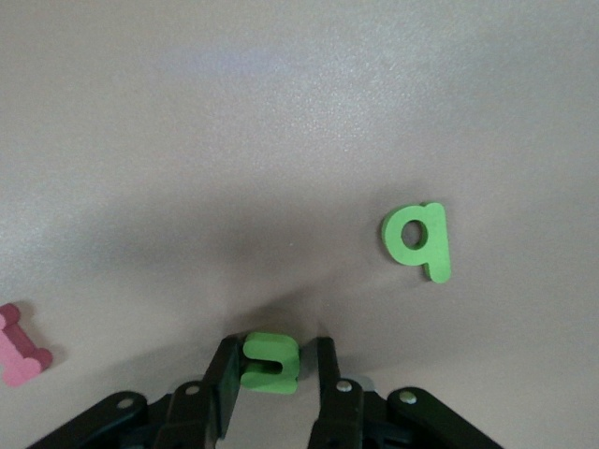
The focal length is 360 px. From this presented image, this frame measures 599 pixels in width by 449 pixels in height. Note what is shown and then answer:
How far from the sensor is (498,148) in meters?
0.141

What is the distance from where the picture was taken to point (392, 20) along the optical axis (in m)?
0.133

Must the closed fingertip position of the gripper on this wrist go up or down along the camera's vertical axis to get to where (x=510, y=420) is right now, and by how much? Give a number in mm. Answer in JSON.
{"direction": "down", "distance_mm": 28}

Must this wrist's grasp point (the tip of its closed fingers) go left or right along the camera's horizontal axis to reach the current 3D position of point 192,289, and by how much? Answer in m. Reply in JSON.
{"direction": "left", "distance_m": 0.035}

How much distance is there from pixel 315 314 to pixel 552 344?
104mm

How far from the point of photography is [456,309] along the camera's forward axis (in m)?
0.152

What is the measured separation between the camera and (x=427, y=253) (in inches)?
5.53

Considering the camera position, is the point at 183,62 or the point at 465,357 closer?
the point at 183,62

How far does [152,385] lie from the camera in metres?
0.158

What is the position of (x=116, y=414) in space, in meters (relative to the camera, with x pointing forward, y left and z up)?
(0.102, 0.053, -0.054)

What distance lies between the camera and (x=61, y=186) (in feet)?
0.469

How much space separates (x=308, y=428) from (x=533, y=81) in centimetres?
17.1

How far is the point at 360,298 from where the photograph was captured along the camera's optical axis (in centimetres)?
15.1

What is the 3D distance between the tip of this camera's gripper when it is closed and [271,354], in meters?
0.019

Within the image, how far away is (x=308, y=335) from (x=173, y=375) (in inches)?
2.43

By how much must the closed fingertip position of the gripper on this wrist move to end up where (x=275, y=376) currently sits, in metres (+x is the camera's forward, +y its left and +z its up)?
(-0.016, 0.000, -0.002)

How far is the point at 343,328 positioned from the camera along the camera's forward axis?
15.4cm

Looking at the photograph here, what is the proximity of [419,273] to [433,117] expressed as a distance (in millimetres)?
63

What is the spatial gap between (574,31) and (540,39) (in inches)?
0.49

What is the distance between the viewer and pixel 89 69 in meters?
0.136

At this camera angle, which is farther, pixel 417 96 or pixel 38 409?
pixel 38 409

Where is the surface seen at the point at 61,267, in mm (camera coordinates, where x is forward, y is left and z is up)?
(149, 99, -17)

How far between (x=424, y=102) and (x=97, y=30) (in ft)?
0.411

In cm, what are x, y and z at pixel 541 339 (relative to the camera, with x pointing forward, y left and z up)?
(15.5, -10.4, -4.9)

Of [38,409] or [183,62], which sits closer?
[183,62]
